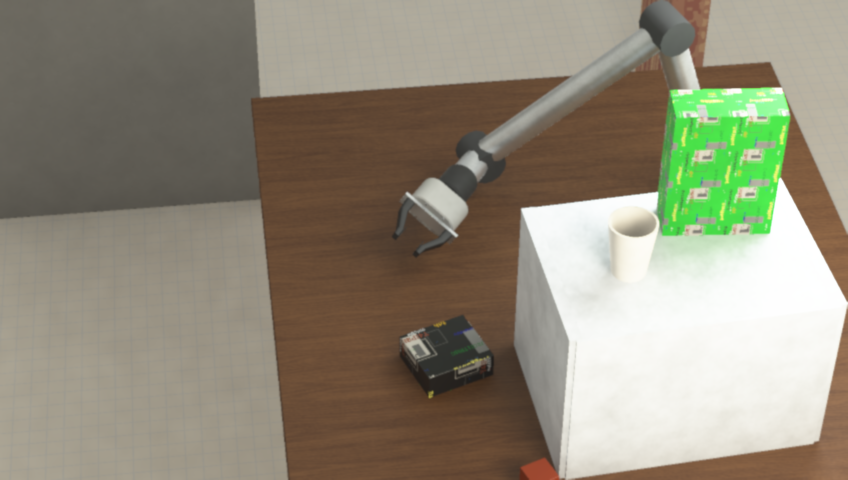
From this vantage point, how far off is the cup at (631,241)? Round it.
about 8 ft
dist the cup at (631,241) to the surface at (226,260)? Round it.
about 5 ft
Which is closer: the surface at (542,174), the surface at (515,54)?
the surface at (542,174)
What is the distance between the camera and the box at (721,161)? Round it.
about 8 ft
Find the distance between the surface at (678,301) and the camera. Round it.
about 8 ft
Estimate how far from the lens the surface at (735,472) is. Round it.
about 9 ft
Which is nearer in depth, the surface at (806,388) or the surface at (226,260)?
the surface at (806,388)
How far does the surface at (437,227) lie from the point of view of this shot? Round it.
about 10 ft
